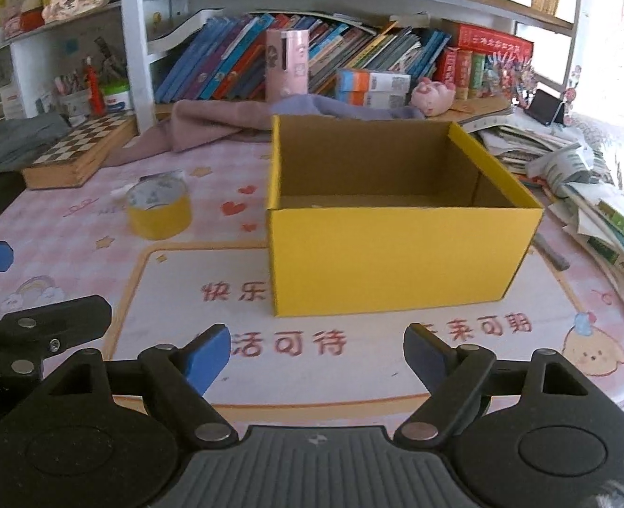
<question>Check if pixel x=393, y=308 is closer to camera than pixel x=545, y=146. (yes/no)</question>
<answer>Yes.</answer>
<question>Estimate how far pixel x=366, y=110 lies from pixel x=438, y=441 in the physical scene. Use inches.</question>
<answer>Around 27.1 inches.</answer>
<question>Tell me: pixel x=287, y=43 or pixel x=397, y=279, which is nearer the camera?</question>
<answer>Pixel x=397, y=279.</answer>
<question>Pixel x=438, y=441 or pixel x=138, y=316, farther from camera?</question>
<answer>Pixel x=138, y=316.</answer>
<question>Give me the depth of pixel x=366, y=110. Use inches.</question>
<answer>Around 25.9 inches.</answer>
